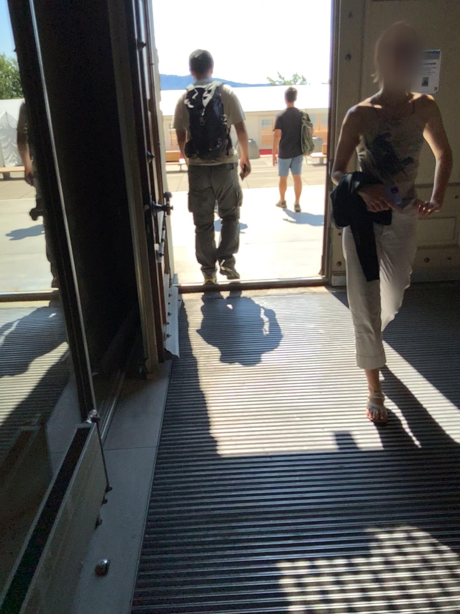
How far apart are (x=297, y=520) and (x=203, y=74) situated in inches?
123

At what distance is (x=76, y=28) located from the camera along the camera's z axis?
3.33m

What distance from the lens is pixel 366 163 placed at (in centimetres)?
230

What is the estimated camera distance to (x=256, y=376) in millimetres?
2908

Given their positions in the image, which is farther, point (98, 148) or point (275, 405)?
point (98, 148)

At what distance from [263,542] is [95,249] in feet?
7.58

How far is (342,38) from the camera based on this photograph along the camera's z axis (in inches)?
147

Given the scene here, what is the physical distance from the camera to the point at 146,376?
3.03 m

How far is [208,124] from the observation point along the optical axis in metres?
3.66

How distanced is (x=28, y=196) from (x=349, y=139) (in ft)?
5.34

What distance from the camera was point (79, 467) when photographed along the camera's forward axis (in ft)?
5.49

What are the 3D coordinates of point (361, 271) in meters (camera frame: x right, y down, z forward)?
(0.65, -0.14, 2.49)

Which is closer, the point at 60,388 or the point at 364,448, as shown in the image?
the point at 364,448

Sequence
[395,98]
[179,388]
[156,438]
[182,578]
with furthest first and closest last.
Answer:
1. [179,388]
2. [156,438]
3. [395,98]
4. [182,578]

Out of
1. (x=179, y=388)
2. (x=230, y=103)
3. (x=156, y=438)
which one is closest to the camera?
(x=156, y=438)

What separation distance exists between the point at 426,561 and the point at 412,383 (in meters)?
1.16

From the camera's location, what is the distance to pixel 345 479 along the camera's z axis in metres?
2.08

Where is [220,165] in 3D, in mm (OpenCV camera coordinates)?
(-66, -1039, 3891)

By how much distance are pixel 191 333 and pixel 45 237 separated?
5.64 feet

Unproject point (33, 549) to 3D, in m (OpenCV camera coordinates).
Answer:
(-0.50, 0.64, 1.29)

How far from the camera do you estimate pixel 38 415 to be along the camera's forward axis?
101 inches

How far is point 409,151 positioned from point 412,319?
158 centimetres

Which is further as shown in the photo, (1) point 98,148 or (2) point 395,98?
(1) point 98,148
